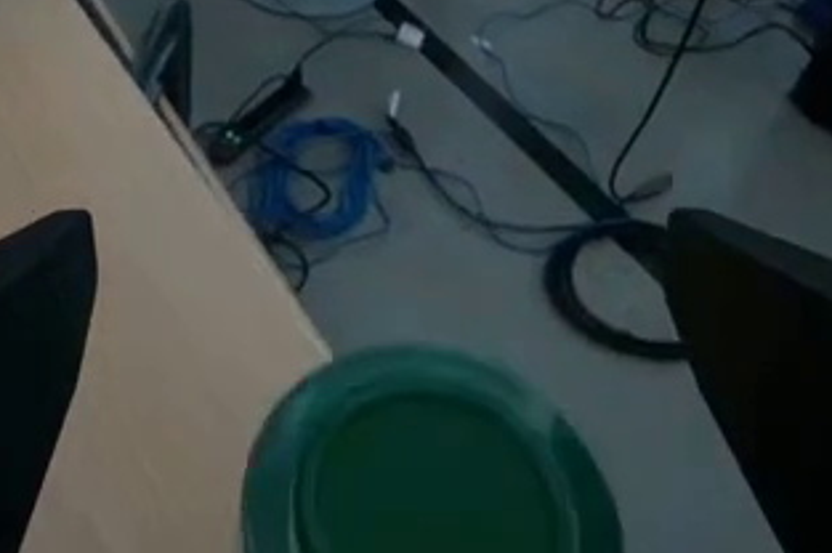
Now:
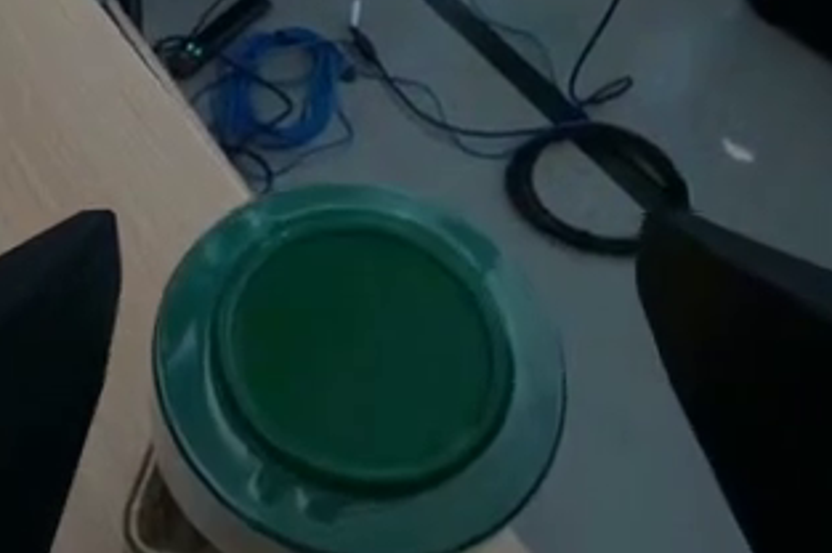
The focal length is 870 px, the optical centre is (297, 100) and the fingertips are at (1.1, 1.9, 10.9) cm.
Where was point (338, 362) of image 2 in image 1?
[409, 525]
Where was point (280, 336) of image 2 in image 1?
[354, 497]
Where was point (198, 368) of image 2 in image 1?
[278, 526]
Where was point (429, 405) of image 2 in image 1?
out of view
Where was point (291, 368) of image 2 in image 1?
[364, 529]
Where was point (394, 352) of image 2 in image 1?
[461, 516]
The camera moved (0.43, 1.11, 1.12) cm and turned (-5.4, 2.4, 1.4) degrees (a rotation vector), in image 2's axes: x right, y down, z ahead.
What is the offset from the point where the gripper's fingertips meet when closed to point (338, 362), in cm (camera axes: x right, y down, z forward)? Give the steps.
Same point in image 1: (409, 525)
Lens distortion: small
Without the rotation = (409, 525) rotated by (5.4, -2.4, -1.4) degrees = (377, 424)
Disparity in y = 424 - 362 = 62 px
Pixels from centre = 424 - 100 = 324 px
Depth = (focal length * move down - pixels from centre * move ahead) / disparity = (870 * 1.11 - 324 * 1.12) / 62 = (965.7 - 362.88) / 62 = 602.82 / 62 = 9.7 cm
Right of the camera = (x - centre x) * depth / focal length = (338 - 297) * 9.7 / 870 = 0.5 cm
Down from the camera = (y - centre y) * depth / focal length = (362 - 100) * 9.7 / 870 = 2.9 cm
From the fingertips = (right, down, depth) - fingertips = (0.5, 2.9, 9.7) - (1.1, 1.9, 10.9) = (-0.6, 1.0, -1.2) cm
Would closing now pinch that exact spot? yes
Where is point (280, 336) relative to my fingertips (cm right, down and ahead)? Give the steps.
Same point in image 1: (354, 497)
Lens distortion: small
Without the rotation = (354, 497) rotated by (5.4, -2.4, -1.4) degrees = (324, 400)
Disparity in y = 400 - 336 = 64 px
Pixels from centre = 400 - 100 = 300 px
Depth = (focal length * move down - pixels from centre * move ahead) / disparity = (870 * 1.11 - 300 * 1.12) / 64 = (965.7 - 336) / 64 = 629.7 / 64 = 9.8 cm
Right of the camera = (x - centre x) * depth / focal length = (280 - 297) * 9.8 / 870 = -0.2 cm
Down from the camera = (y - centre y) * depth / focal length = (336 - 100) * 9.8 / 870 = 2.7 cm
From the fingertips = (right, down, depth) - fingertips = (-0.2, 2.7, 9.8) - (1.1, 1.9, 10.9) = (-1.3, 0.8, -1.1) cm
Would closing now pinch that exact spot? yes
